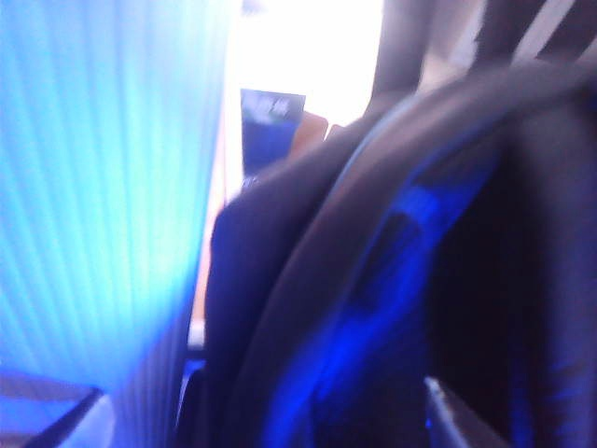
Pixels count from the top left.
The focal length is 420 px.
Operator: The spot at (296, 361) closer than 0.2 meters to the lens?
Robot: Yes.
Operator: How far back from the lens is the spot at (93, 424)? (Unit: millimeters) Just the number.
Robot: 86
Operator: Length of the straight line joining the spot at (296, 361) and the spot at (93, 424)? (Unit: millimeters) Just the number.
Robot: 47
